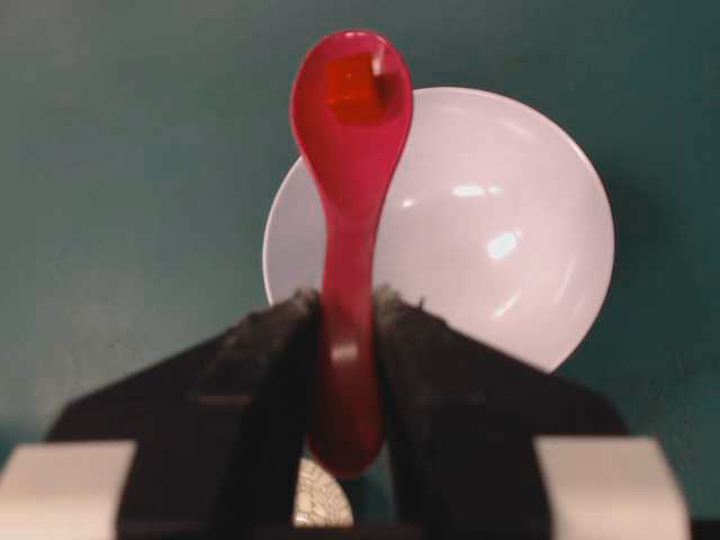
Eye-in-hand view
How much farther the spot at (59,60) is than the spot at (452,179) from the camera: 12 centimetres.
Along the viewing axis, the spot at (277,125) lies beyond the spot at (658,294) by 8 centimetres.
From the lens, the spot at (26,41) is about 51 centimetres away.
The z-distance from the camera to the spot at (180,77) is 47 centimetres.
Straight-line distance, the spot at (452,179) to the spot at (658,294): 12 centimetres.
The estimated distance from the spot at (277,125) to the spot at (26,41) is 21 centimetres.
